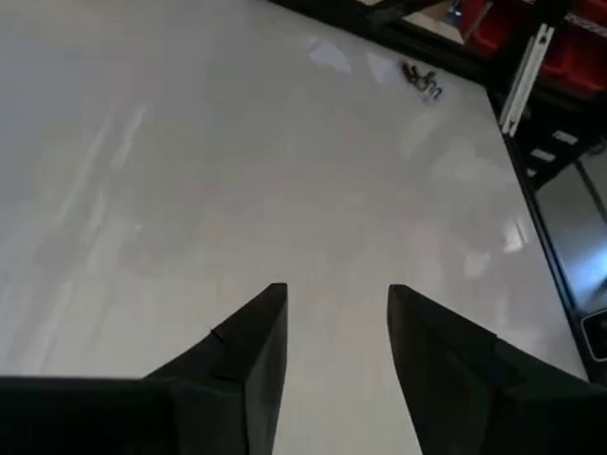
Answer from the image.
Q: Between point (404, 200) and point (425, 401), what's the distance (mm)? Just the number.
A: 368
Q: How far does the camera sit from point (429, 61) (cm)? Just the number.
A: 63.6
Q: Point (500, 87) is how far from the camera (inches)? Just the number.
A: 25.8
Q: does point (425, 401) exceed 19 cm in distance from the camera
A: no
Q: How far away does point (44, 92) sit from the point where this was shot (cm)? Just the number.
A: 34.0
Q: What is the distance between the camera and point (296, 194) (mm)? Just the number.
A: 383
